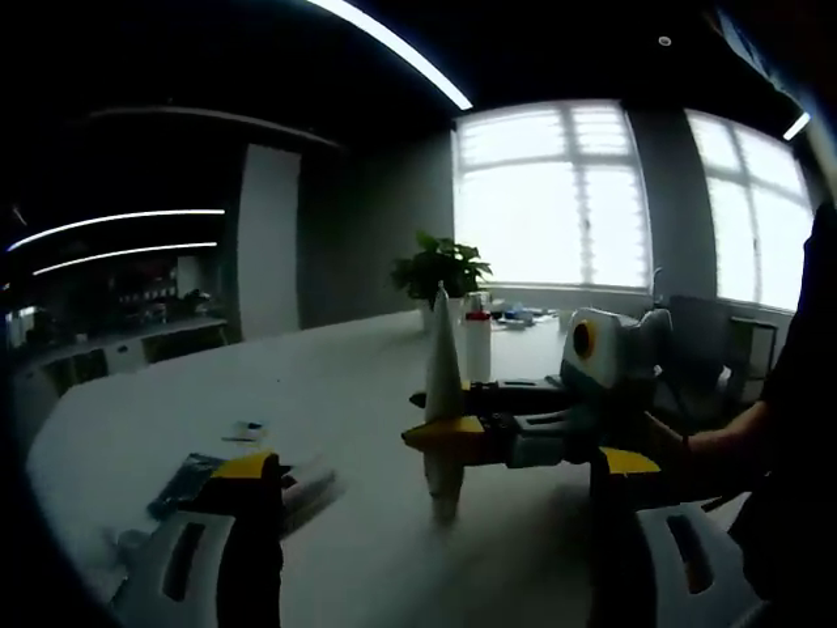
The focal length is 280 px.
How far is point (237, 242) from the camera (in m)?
2.110
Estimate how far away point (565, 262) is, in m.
2.041
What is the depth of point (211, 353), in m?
0.732
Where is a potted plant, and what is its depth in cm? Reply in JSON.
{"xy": [442, 261], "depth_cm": 92.0}
